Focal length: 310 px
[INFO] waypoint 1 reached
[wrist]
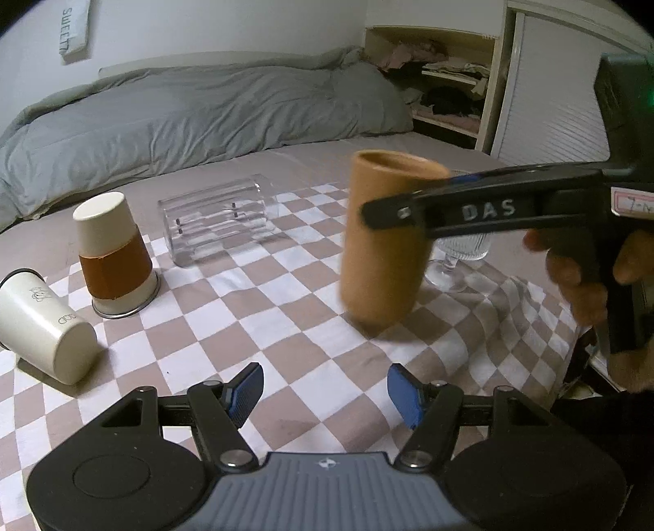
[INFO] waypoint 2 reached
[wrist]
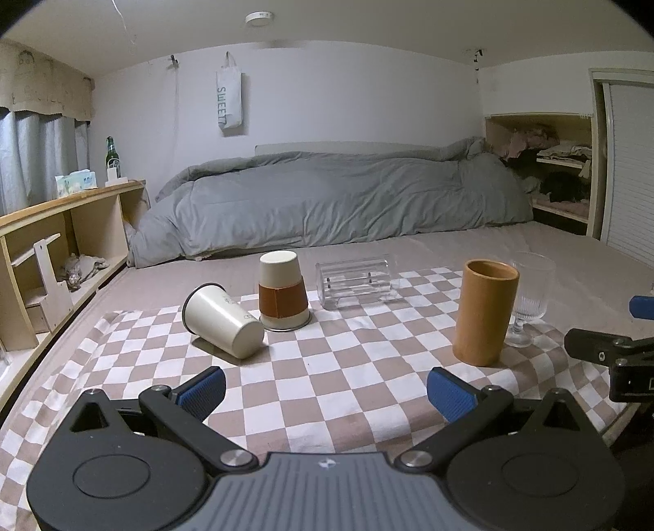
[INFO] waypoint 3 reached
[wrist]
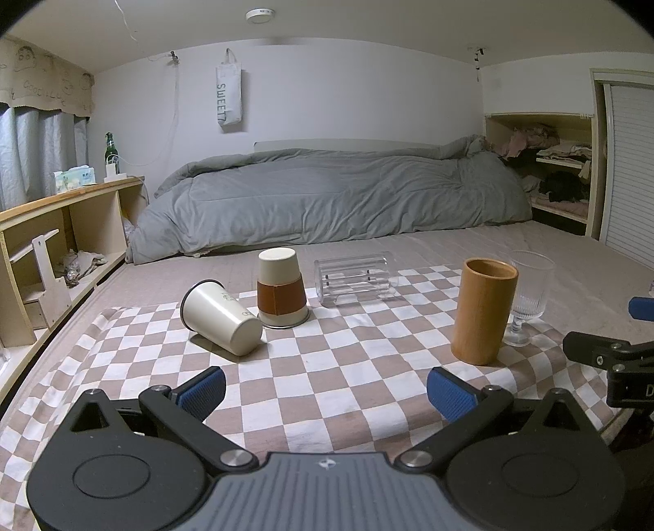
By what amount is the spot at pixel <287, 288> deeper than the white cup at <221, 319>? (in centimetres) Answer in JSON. {"value_cm": 5.9}
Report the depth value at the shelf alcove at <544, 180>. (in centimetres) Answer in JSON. {"value_cm": 138.1}
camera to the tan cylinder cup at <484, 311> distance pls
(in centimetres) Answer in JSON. {"value_cm": 31.7}
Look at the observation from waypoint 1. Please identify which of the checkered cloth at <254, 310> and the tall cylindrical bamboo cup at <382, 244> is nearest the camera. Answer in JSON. {"value": "tall cylindrical bamboo cup"}
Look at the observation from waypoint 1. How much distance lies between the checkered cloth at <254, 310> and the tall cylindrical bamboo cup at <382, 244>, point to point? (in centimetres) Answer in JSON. {"value_cm": 14.4}
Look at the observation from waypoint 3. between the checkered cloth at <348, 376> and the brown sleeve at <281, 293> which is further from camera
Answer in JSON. {"value": "brown sleeve"}
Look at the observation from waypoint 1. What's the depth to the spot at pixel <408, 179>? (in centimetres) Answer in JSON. {"value_cm": 14.8}
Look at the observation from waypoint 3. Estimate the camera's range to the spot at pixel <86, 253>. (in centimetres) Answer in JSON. {"value_cm": 80.1}
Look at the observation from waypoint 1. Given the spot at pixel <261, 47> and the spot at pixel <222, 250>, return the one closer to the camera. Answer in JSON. {"value": "spot at pixel <222, 250>"}
